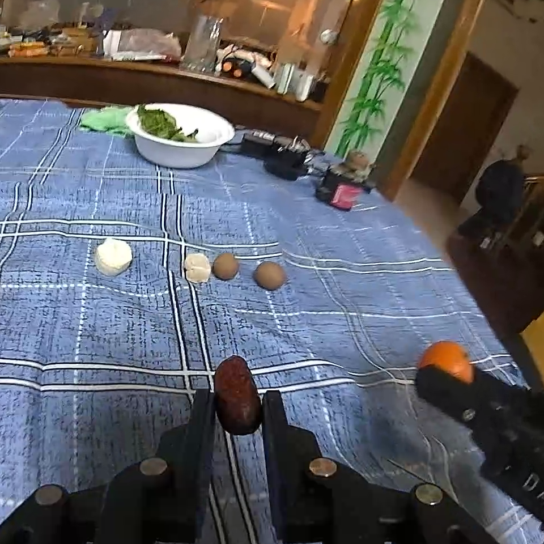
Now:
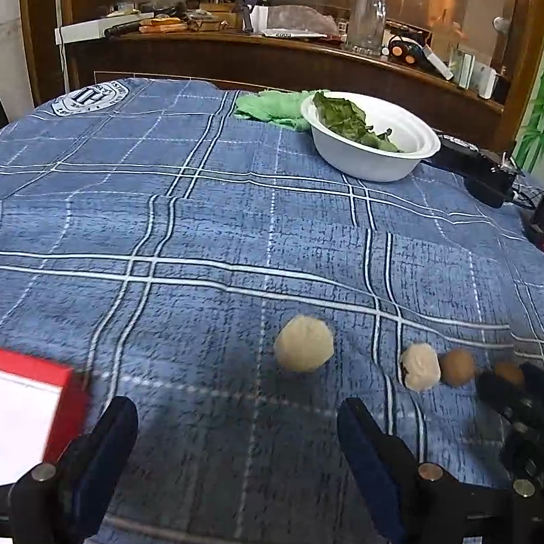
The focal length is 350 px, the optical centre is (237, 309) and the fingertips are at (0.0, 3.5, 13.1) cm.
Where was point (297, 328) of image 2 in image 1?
[107, 245]
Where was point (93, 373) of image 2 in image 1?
out of view
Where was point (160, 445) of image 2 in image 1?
[25, 319]
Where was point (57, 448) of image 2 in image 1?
out of view
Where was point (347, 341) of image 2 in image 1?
[143, 255]
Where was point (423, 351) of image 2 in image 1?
[197, 257]
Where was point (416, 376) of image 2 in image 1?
[192, 270]
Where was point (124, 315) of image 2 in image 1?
[1, 254]
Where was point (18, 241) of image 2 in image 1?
out of view
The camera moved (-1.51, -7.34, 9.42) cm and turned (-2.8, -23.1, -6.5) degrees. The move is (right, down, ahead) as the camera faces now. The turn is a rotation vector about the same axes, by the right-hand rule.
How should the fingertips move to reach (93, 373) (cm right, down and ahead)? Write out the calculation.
Match in image 1: out of view, so can't triangulate
Depth by eye ≈ 15.6 cm
Right of the camera ≈ -6.9 cm
Down from the camera ≈ 3.1 cm
Offset = (right, down, depth) - fingertips = (-6.9, 3.1, 15.6) - (0.0, 3.5, 13.1) = (-6.9, -0.4, 2.5) cm
Between the fingers? no
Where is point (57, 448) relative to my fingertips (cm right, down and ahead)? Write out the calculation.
Match in image 1: out of view, so can't triangulate
Depth by eye ≈ 11.4 cm
Right of the camera ≈ -6.9 cm
Down from the camera ≈ 5.3 cm
Offset = (right, down, depth) - fingertips = (-6.9, 5.3, 11.4) - (0.0, 3.5, 13.1) = (-6.9, 1.8, -1.7) cm
Between the fingers? no
